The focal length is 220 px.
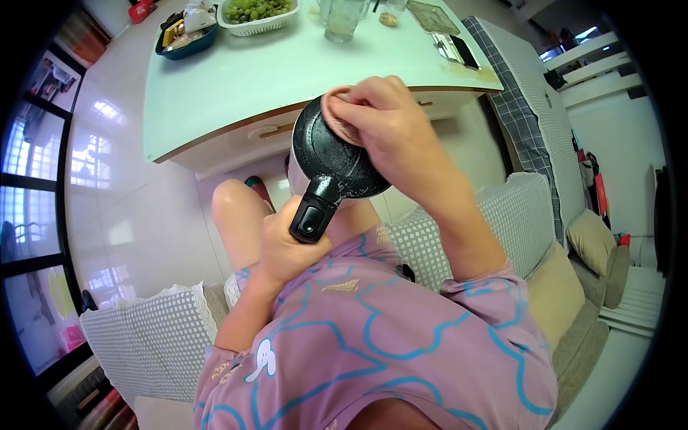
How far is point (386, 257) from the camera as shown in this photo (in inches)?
19.43

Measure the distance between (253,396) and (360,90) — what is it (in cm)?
30.9

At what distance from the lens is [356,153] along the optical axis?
0.743ft

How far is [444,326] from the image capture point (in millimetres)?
202

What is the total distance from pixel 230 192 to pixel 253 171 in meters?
0.455

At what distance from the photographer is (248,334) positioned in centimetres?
27.8

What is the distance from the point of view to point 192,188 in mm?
888

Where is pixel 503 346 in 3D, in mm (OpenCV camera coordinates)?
(170, 125, 145)

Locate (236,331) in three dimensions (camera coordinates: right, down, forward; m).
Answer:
(-0.151, 0.167, 0.282)

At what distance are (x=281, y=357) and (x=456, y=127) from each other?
3.746ft

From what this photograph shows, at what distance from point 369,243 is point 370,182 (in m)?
0.270

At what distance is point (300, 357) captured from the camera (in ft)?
0.627

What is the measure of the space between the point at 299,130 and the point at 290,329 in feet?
0.736

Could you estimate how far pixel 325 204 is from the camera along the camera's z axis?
0.223 m

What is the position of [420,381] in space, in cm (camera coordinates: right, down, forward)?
(7.5, 14.0, 14.5)

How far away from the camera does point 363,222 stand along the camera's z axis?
1.561 ft

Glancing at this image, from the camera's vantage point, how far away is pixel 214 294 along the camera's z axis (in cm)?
52.5

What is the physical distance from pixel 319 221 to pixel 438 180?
0.123m
